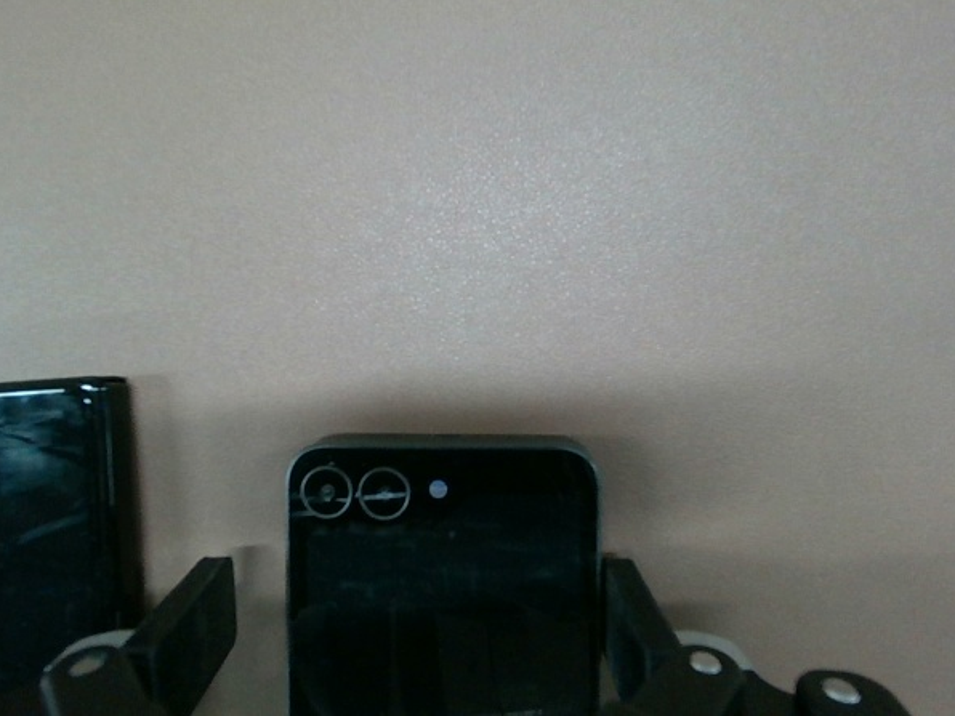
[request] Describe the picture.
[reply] A black phone with two camera lenses sits between dark gripper fingers on a plain beige surface, with another glossy black device at the left edge.
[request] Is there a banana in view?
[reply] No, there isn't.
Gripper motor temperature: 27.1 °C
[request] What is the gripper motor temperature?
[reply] The gripper motor temperature is 27.1 °C.
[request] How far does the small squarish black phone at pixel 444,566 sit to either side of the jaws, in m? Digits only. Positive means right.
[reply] 0.008
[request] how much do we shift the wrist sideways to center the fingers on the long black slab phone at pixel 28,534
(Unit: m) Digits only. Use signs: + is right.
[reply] -0.094
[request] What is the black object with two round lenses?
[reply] A phone
